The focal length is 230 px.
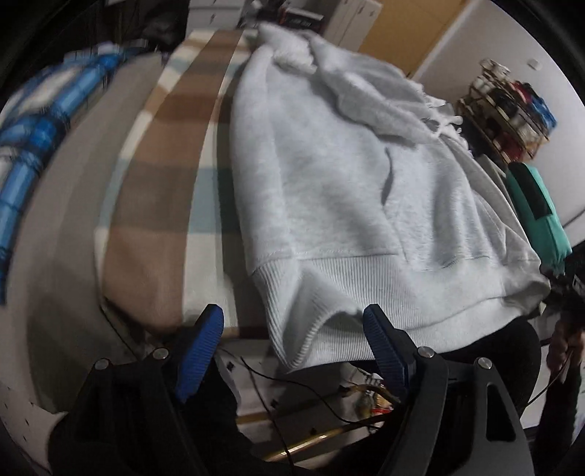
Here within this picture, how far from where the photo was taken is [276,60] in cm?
22.6

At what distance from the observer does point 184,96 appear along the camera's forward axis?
0.555 ft

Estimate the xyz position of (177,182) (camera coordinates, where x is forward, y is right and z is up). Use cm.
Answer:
(14.4, -8.6, 4.9)

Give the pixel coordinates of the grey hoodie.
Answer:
[359,204]

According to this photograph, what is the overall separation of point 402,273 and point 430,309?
37 mm

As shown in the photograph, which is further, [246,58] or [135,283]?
[246,58]

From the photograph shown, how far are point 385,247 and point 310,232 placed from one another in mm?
51

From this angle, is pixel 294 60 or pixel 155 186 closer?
pixel 155 186

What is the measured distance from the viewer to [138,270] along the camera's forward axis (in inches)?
4.57

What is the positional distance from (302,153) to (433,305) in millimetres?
154

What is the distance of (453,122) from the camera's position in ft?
1.101

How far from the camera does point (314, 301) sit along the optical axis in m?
0.113

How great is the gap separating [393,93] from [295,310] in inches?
12.69

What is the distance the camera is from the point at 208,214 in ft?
0.481

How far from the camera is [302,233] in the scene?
0.481ft

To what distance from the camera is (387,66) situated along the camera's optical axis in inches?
9.43

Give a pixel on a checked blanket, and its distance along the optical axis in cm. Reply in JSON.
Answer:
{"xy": [160, 204], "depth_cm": 13.5}

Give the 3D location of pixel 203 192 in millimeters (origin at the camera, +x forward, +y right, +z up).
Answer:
(150, -66, 41)
